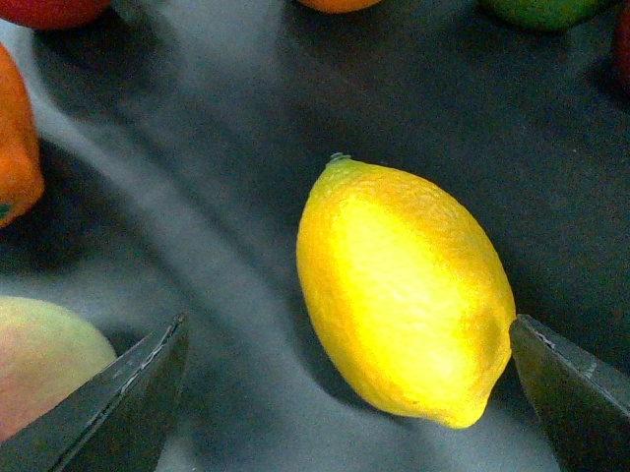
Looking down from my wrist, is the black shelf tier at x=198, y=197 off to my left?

Yep.

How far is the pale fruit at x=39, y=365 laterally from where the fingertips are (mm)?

left: 82

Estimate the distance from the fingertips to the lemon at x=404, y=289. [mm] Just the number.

19

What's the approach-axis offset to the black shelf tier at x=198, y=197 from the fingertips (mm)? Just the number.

94

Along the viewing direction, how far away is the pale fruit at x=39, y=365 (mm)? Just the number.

104

